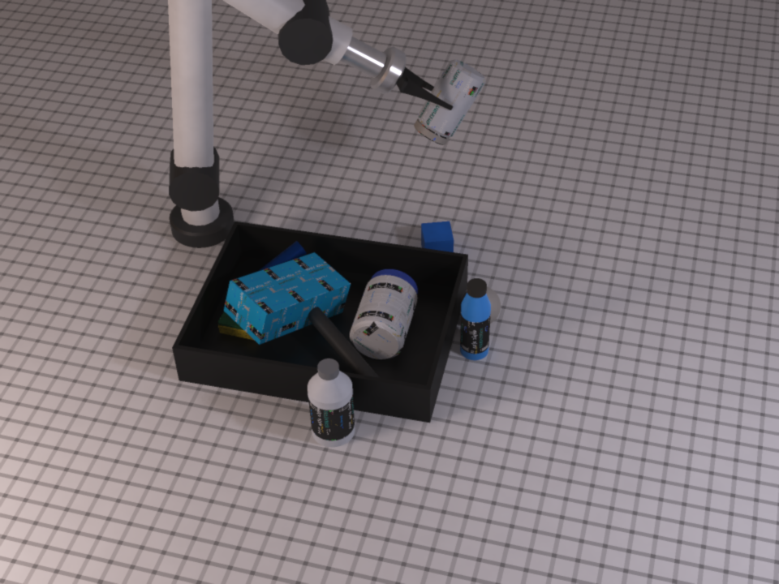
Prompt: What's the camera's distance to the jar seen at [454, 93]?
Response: 2.00m

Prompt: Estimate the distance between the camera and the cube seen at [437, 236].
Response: 2.07m

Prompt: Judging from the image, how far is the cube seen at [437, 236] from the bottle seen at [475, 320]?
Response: 0.25m

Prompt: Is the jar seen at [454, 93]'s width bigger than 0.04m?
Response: yes

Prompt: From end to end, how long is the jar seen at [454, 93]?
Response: 0.14m

